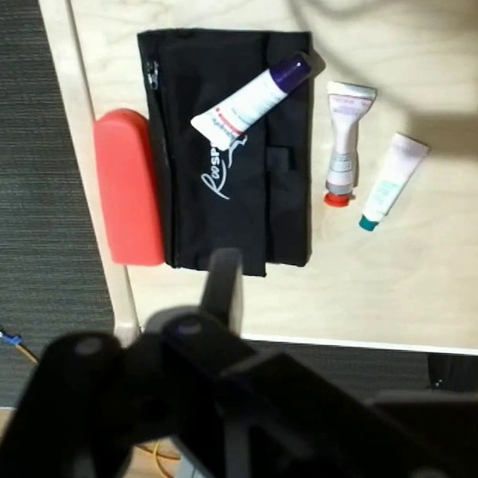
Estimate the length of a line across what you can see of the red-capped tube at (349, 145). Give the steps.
Physical span ≈ 7.7 cm
Edges: (349, 202), (351, 84)
Span in the image = √((351 − 349)² + (202 − 84)²) = 118 px
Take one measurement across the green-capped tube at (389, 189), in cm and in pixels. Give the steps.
Physical span ≈ 6.7 cm
Edges: (371, 230), (413, 139)
Span in the image = √((413 − 371)² + (230 − 139)²) = 100 px
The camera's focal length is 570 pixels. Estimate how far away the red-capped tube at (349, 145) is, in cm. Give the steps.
Distance = focal length × physical span ÷ span in the image = 570 × 7.7 ÷ 118 = 37.2 cm
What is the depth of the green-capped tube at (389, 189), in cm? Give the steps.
Distance = focal length × physical span ÷ span in the image = 570 × 6.7 ÷ 100 = 38.2 cm
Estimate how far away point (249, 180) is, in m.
0.380
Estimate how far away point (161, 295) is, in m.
0.460
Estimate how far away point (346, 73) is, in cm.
34.8
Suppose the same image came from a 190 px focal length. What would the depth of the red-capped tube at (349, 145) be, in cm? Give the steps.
Distance = focal length × physical span ÷ span in the image = 190 × 7.7 ÷ 118 = 12.4 cm
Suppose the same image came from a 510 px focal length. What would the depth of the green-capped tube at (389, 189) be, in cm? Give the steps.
Distance = focal length × physical span ÷ span in the image = 510 × 6.7 ÷ 100 = 34.2 cm
